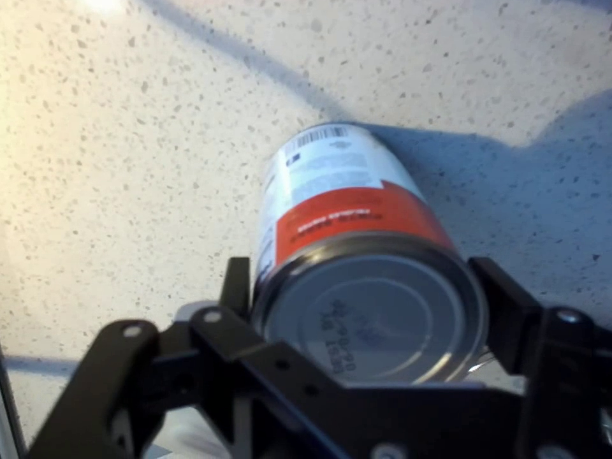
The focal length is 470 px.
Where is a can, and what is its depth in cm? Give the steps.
Location: (368, 294)
Opposite edges: (259, 246), (466, 266)
Size in pixels = sqrt((466 - 259)**2 + (266 - 246)**2) = 208 px
True size ~ 6.4 cm
Depth = focal length * true size / size in pixels = 470 * 6.4 / 208 = 14.5 cm
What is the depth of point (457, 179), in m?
0.240
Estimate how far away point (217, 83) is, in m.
0.221
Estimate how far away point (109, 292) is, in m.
0.281
